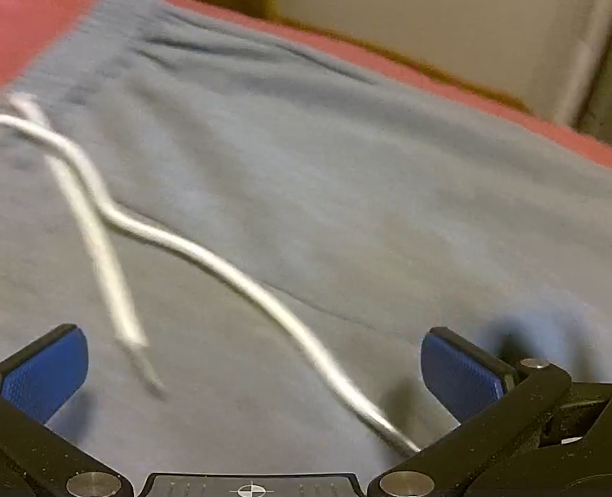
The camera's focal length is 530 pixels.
<question>Which one's further back, the spot at (527,80) or the spot at (221,343)?</question>
<answer>the spot at (527,80)</answer>
<question>the spot at (231,33) or the spot at (4,123) nearer to camera</question>
<answer>the spot at (4,123)</answer>
<question>Distance of the spot at (374,287) from the lens, in mm?</question>
<answer>approximately 217 millimeters</answer>
<question>what is distance between the spot at (214,201) and the spot at (374,287)
Measure in mm.</question>
<answer>approximately 81 millimeters</answer>
<question>Let me check the distance from the spot at (135,108) to the spot at (527,80). Measure in mm.</question>
<answer>approximately 1698 millimeters</answer>
<question>What's the distance from my viewpoint to the spot at (214,201), in mm?</question>
<answer>approximately 236 millimeters</answer>
<question>Find the distance between the spot at (135,108) and the camera. Measure in mm.</question>
<answer>approximately 277 millimeters</answer>
